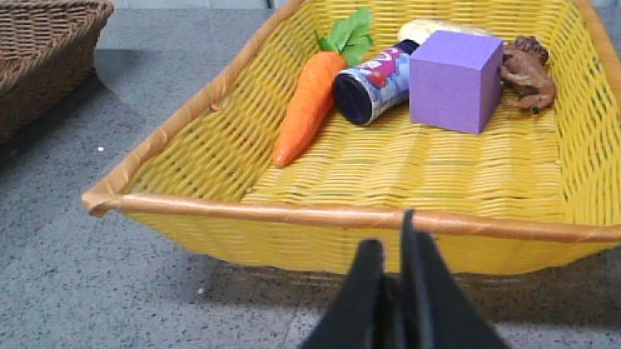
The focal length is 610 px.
[INFO] object width the purple block: 7.5 cm.
[INFO] the toy carrot depth from viewpoint: 49.7 cm.
[INFO] the purple block depth (from camera): 47.3 cm.
[INFO] closer one (the small can, the yellow basket): The yellow basket.
[INFO] point-to-point distance the yellow basket located at (x=190, y=131)–the small can located at (x=374, y=80): 15.2 cm.
